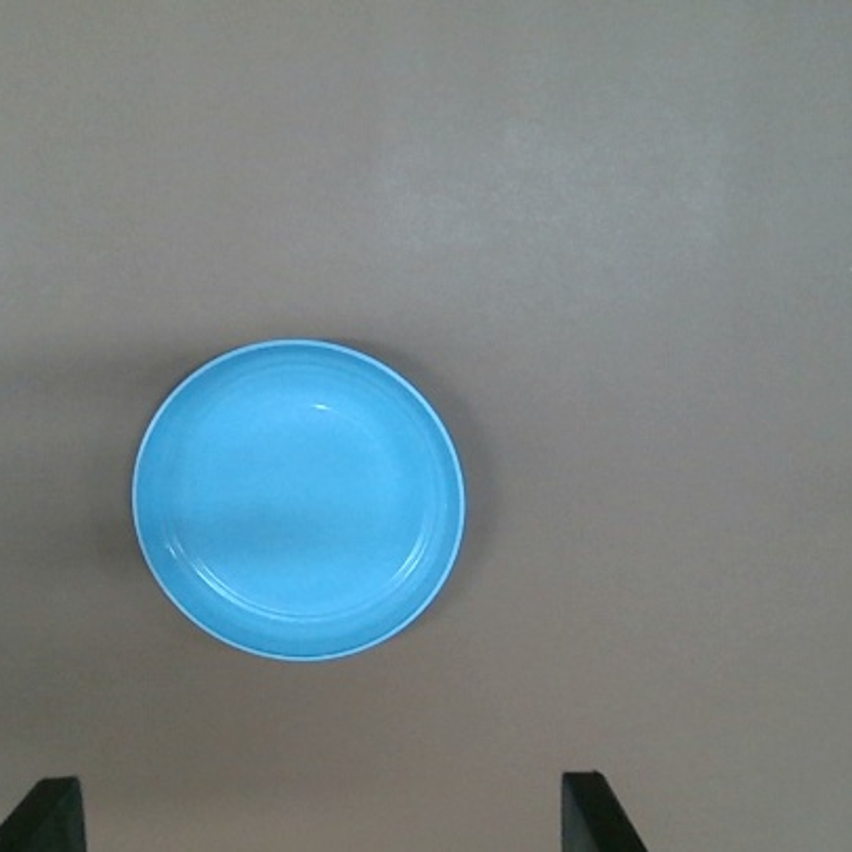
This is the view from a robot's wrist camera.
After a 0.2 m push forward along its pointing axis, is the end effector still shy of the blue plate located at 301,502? Yes.
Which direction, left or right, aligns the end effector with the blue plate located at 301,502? Left.
